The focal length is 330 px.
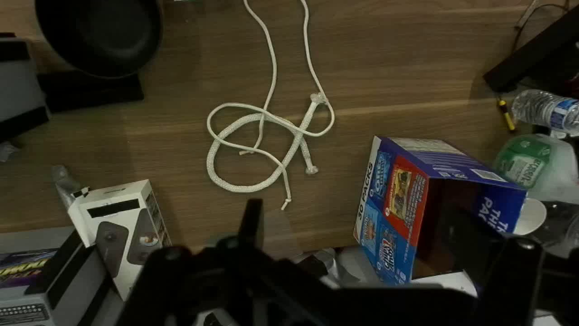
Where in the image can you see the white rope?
(301, 131)

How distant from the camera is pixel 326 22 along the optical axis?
0.590 meters

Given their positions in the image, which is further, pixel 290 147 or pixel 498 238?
pixel 290 147

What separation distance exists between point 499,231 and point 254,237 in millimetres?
586

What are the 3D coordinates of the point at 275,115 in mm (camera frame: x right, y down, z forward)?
(-31, -96, 640)

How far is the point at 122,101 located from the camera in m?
0.589

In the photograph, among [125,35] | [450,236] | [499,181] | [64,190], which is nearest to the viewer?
[450,236]

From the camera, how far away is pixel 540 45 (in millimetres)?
579

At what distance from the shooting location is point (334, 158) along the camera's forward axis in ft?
2.265

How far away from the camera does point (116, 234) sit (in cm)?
62.7

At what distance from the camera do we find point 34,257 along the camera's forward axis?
1.904ft

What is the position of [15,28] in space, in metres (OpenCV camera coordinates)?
(-0.444, -0.219, 0.535)

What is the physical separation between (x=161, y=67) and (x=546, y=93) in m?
0.734

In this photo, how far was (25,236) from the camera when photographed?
65.1 cm

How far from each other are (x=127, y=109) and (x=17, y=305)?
34.6 centimetres

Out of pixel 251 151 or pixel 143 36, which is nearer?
pixel 143 36

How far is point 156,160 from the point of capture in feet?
2.122

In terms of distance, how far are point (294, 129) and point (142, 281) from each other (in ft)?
1.845
